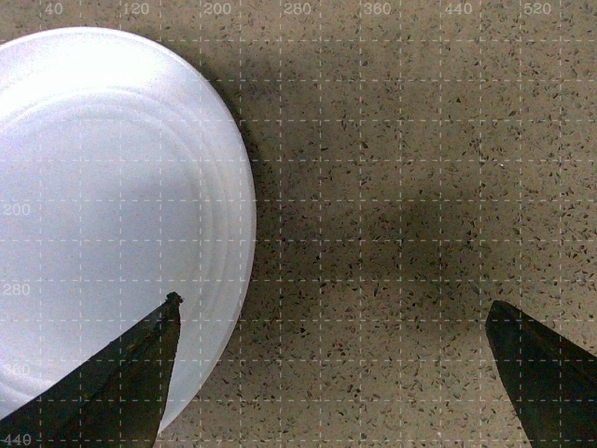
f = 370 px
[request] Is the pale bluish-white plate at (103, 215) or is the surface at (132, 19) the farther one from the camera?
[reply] The surface at (132, 19).
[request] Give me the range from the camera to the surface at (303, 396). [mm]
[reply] 167 millimetres.
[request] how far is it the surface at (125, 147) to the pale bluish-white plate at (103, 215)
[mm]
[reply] 38 millimetres.
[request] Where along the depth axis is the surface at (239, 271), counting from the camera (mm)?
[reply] 162 millimetres.
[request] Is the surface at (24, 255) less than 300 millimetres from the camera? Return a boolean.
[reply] True
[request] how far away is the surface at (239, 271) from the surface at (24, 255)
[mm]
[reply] 121 millimetres.
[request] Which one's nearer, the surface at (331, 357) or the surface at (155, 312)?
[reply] The surface at (155, 312).
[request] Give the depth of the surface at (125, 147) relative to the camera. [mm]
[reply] 195 millimetres.
